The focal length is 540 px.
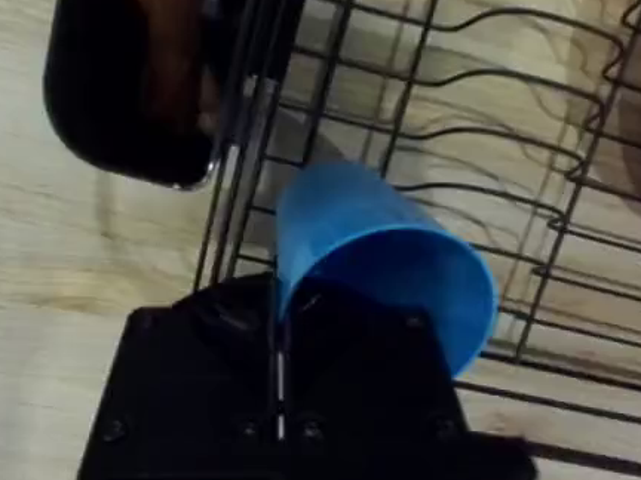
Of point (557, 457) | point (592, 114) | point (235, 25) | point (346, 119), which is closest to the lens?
point (235, 25)

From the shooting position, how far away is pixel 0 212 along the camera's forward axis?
10.83 inches

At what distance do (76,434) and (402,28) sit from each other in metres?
0.295

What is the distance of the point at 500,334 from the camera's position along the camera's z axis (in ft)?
1.130

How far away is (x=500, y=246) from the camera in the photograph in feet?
1.087

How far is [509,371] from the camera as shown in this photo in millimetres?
351

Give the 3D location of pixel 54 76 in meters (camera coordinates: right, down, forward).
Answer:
(-0.078, -0.048, 0.153)

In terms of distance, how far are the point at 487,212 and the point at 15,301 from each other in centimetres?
27.2

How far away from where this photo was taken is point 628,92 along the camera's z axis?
32.2 cm

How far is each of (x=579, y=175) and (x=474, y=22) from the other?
10.1cm

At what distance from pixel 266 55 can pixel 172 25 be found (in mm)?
89

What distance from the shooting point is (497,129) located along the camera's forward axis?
1.033ft

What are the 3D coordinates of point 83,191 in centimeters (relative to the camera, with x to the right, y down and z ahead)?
(-12.7, -2.6, 28.1)

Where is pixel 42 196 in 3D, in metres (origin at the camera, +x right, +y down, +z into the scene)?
(-0.148, -0.023, 0.277)

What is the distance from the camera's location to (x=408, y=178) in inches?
12.27

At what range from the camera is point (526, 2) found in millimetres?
302

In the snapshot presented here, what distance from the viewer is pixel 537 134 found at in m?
0.320

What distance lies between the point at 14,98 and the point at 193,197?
10.4 centimetres

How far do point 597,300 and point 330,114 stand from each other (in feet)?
0.667

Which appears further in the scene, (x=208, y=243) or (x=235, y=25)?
(x=208, y=243)

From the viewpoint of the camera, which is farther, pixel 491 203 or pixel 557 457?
pixel 557 457

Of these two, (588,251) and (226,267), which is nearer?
(226,267)

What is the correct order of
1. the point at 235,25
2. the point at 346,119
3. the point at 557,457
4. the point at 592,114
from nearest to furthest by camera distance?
the point at 235,25 → the point at 346,119 → the point at 592,114 → the point at 557,457
